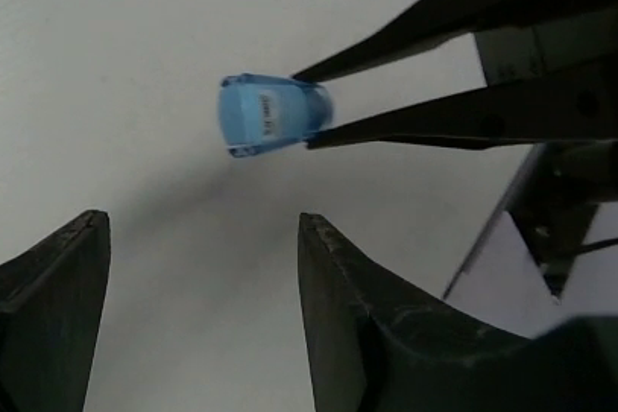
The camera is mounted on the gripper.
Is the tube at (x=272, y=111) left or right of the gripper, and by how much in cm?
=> Looks like 2.2 centimetres to the right.
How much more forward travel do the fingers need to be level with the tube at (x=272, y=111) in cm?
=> Looks like 5.6 centimetres.
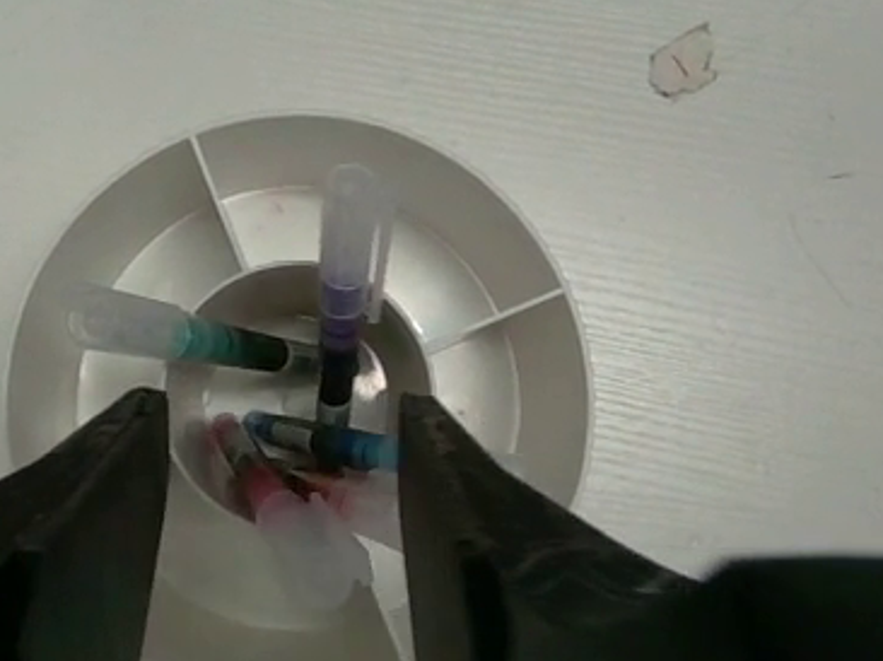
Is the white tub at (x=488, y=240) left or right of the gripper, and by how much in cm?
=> Looks like 5.2 centimetres to the right.
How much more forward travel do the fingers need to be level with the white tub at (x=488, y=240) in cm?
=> Looks like 9.4 centimetres.
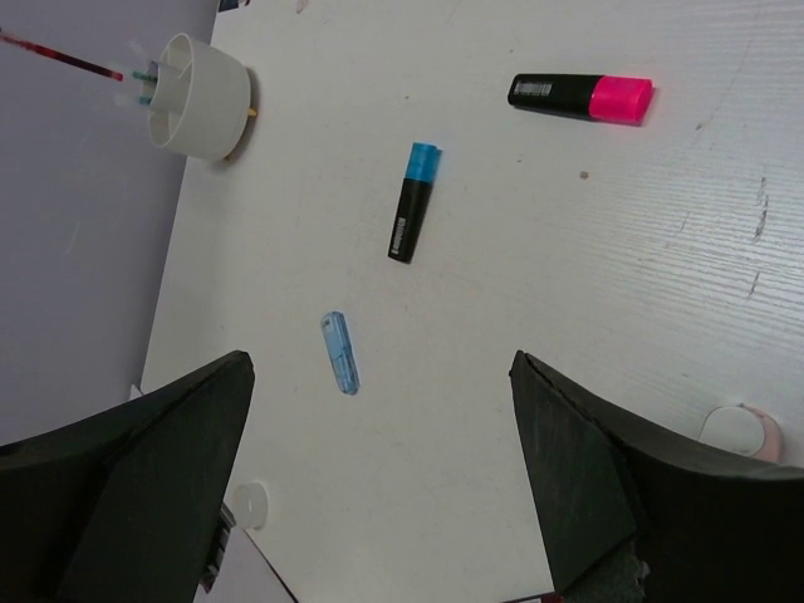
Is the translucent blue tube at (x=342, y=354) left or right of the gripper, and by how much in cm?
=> Looks like 5.5 centimetres to the left.
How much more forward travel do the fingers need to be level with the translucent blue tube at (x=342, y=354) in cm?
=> Looks like 19.2 centimetres.
